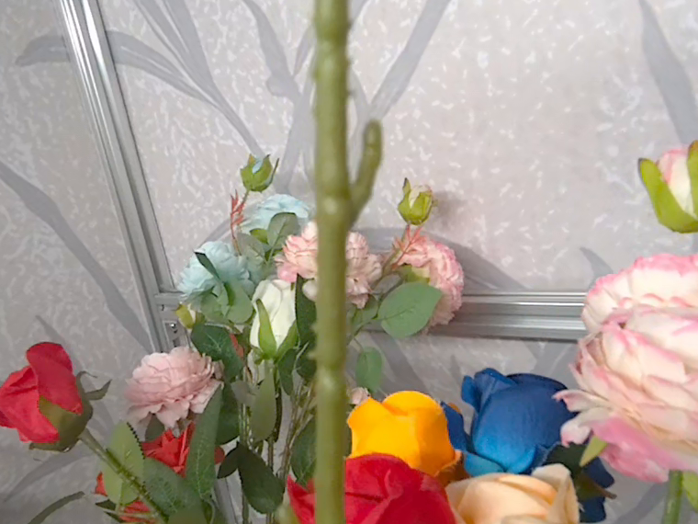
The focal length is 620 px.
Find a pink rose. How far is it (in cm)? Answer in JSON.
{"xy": [170, 390], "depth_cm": 46.5}
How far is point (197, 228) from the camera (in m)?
0.742
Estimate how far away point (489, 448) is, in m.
0.247
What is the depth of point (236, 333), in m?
0.519
